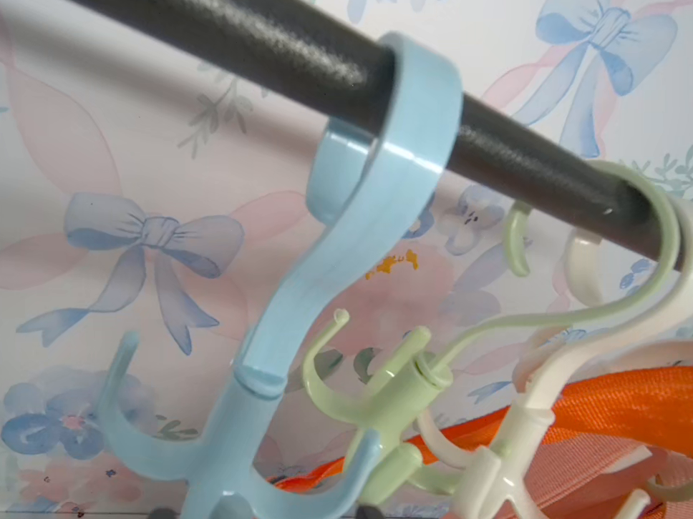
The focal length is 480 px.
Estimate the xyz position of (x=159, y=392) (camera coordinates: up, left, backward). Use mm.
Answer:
(-130, 197, -476)

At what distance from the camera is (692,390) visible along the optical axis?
0.753ft

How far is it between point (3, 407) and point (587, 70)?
594mm

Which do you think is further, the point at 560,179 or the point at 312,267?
the point at 560,179

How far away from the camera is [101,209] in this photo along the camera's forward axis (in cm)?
34.0

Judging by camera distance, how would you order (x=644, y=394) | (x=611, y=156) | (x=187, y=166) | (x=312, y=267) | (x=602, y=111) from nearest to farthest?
(x=312, y=267) → (x=644, y=394) → (x=187, y=166) → (x=602, y=111) → (x=611, y=156)

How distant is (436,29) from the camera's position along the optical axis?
365 mm

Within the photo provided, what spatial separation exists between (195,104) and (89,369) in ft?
0.865

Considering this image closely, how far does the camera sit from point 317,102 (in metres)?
0.090

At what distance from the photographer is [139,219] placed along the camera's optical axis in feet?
1.172

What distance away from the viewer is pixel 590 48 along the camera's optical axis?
1.402ft

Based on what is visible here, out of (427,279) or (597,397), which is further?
(427,279)

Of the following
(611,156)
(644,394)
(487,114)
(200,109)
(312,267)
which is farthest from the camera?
(611,156)

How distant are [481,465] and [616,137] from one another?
412 mm

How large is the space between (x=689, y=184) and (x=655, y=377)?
0.425 m

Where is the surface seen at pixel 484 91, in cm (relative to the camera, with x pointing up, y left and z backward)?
(12.8, -10.7, -41.4)

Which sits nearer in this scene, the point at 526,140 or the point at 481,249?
the point at 526,140

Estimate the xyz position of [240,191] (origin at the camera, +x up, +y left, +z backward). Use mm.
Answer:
(51, 88, -380)

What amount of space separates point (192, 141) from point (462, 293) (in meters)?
0.343

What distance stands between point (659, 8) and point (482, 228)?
21.2cm

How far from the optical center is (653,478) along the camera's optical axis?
30.9 centimetres

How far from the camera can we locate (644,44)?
446 mm

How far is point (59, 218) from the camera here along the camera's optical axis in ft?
1.086
